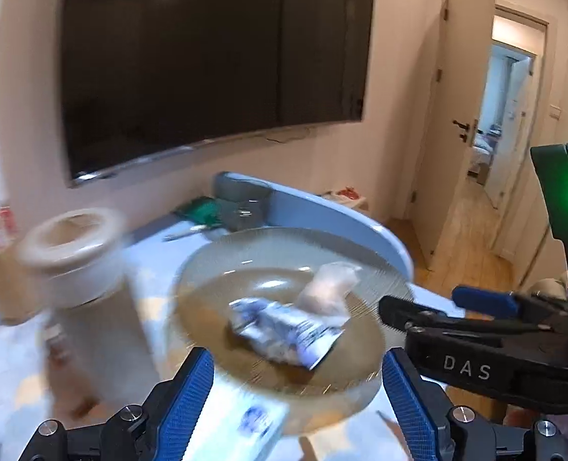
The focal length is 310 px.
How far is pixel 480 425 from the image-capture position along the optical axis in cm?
5.6

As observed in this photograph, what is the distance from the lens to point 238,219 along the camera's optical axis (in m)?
0.496

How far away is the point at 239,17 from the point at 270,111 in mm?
220

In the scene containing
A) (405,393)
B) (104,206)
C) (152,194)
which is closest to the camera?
(405,393)

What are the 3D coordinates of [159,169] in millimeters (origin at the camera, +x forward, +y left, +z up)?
(554, 240, 123)

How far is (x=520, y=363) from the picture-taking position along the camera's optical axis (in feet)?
0.253

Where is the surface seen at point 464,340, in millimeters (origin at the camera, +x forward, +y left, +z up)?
(106, -75, -44)

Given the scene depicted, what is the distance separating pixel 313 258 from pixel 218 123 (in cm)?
29.1

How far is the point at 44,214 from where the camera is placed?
0.378m

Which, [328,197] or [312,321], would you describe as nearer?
[312,321]

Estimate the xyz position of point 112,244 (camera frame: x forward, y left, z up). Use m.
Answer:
(0.146, 0.092, -0.005)

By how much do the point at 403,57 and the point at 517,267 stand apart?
5.411ft

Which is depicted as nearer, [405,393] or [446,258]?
[405,393]

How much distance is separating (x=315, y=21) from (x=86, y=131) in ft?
1.890

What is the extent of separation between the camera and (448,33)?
1.593 metres

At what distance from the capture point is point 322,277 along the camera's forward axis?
372 millimetres

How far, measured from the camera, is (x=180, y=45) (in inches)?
15.28

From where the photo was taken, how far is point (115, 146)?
368 mm

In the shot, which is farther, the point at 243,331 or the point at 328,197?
the point at 328,197

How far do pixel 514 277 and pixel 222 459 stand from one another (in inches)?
93.51

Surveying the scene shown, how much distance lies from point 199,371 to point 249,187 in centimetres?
50.2

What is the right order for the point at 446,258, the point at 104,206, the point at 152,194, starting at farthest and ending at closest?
the point at 446,258
the point at 152,194
the point at 104,206

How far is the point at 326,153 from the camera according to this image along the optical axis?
111.4 cm
